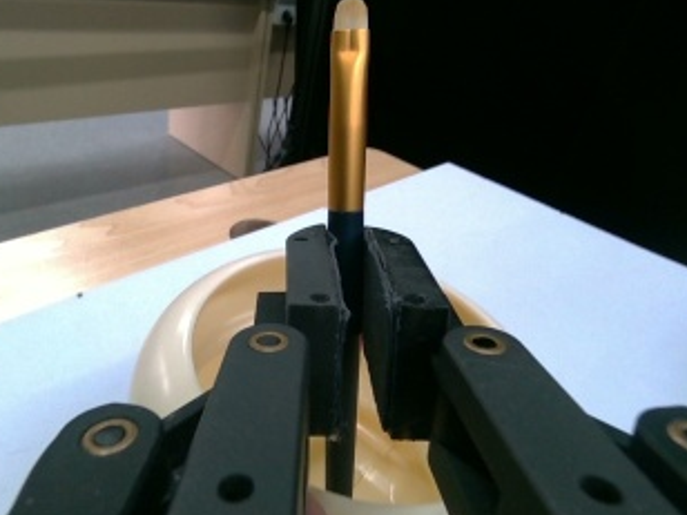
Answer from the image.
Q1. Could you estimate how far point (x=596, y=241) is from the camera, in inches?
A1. 17

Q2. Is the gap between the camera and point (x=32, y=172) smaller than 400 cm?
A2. Yes

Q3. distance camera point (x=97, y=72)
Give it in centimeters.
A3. 131

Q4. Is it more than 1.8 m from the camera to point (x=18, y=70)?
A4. No

